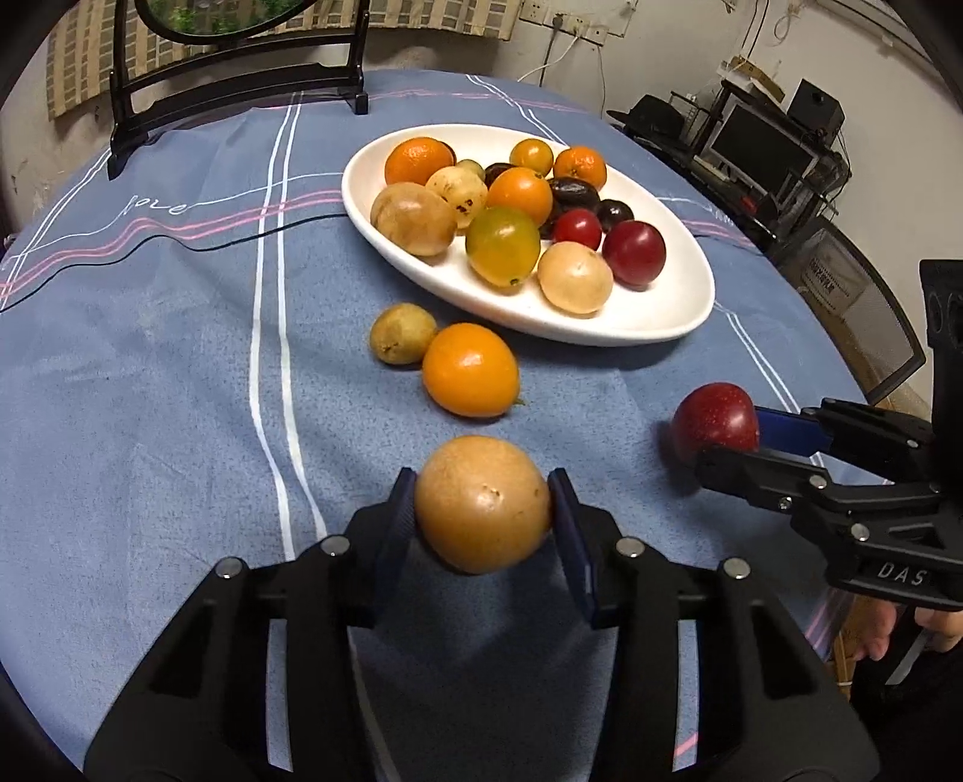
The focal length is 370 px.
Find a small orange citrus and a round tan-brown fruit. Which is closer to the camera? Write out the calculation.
Small orange citrus: pixel (471, 369), depth ≈ 13.0 cm
Round tan-brown fruit: pixel (482, 503), depth ≈ 9.9 cm
Depths: 9.9 < 13.0
Closer: round tan-brown fruit
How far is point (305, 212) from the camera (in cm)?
20.0
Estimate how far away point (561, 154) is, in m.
0.257
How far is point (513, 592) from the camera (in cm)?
11.2
